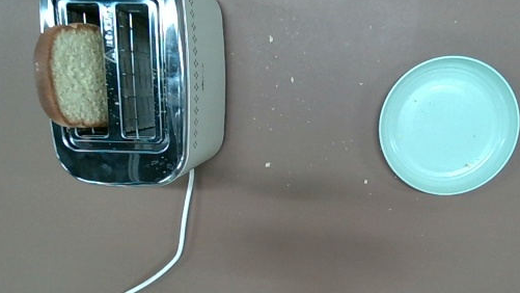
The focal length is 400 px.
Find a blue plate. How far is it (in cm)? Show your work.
Position in the image: (448, 118)
Opposite edges: (399, 176), (499, 75)
Apparent size = √((499 - 399)² + (176 - 75)²) = 142 px
Actual size ≈ 19.8 cm
Distance from the camera = focal length × actual size / apparent size = 400 × 19.8 / 142 = 55.8 cm
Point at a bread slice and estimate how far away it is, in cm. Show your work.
Position in the image: (71, 81)
Opposite edges: (66, 25), (74, 126)
Apparent size = √((74 - 66)² + (126 - 25)²) = 101 px
Actual size ≈ 10.0 cm
Distance from the camera = focal length × actual size / apparent size = 400 × 10.0 / 101 = 39.6 cm
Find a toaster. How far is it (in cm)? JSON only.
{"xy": [158, 22], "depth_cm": 40.9}
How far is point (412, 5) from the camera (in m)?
0.565
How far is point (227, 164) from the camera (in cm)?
62.2
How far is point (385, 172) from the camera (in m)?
0.613
